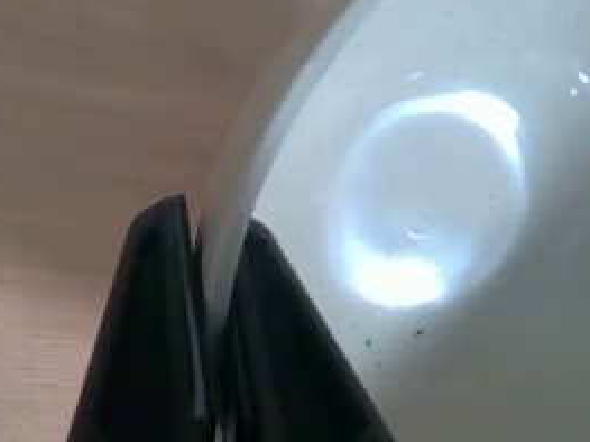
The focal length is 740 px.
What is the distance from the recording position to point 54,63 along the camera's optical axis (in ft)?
0.56

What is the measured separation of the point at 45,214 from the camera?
16.3 centimetres

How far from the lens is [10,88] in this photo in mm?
163

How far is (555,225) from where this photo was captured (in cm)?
19.7

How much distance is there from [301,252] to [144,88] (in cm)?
5.9

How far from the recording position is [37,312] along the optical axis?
0.519 feet

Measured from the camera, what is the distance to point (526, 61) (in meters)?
0.17

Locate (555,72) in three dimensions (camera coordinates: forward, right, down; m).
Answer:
(0.178, 0.056, -0.032)

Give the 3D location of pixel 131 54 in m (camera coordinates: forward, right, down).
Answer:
(0.183, -0.042, -0.042)

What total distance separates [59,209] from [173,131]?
0.04 m

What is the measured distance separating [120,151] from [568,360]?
12.4cm

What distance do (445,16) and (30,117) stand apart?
9.2 cm

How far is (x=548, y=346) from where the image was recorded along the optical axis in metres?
0.20

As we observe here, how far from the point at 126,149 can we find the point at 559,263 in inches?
4.41

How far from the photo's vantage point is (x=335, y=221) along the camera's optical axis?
171mm

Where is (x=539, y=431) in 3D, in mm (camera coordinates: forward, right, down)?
(191, 59, 52)

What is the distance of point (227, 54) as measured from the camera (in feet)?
0.66

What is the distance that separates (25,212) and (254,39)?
0.275ft
